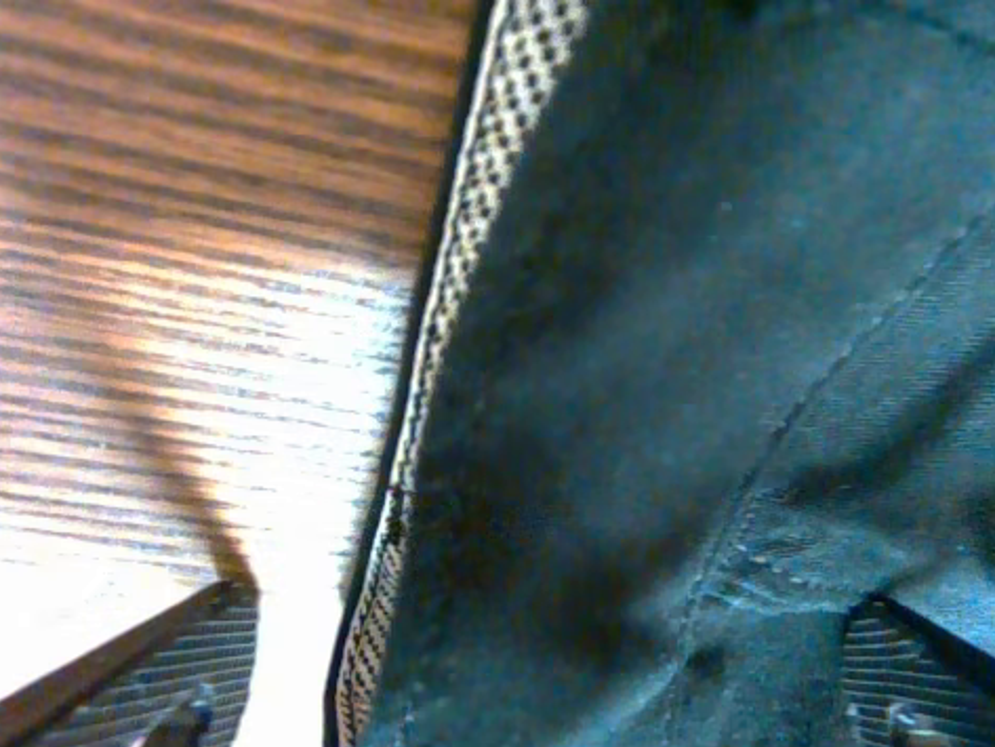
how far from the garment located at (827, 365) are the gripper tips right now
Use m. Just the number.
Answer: 0.051
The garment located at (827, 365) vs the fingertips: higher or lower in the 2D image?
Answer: higher
